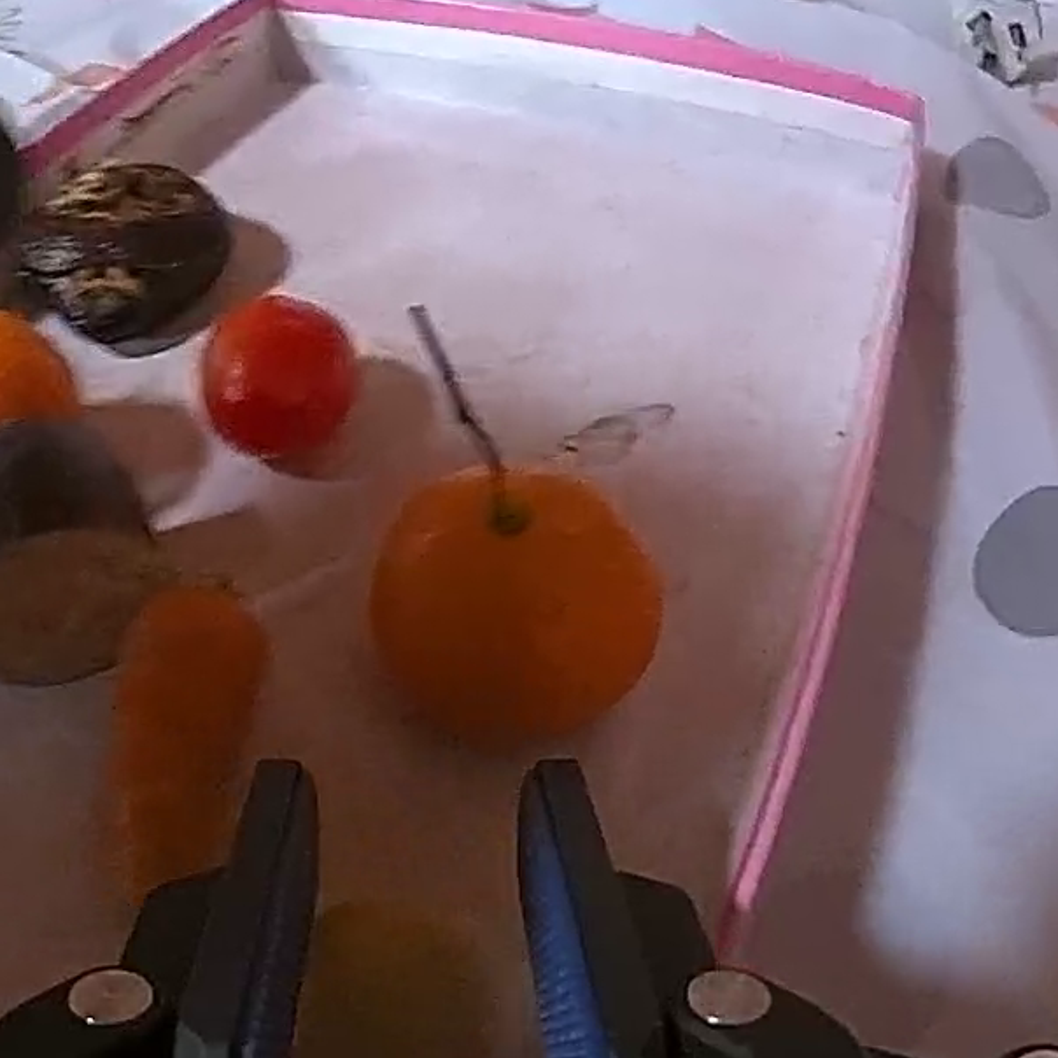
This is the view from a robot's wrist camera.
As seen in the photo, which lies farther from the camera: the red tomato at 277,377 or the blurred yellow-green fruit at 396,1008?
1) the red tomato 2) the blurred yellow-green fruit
1)
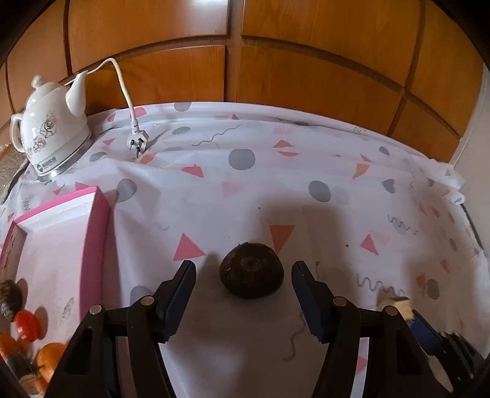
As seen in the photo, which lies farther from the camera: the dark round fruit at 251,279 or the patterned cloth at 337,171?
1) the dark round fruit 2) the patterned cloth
2)
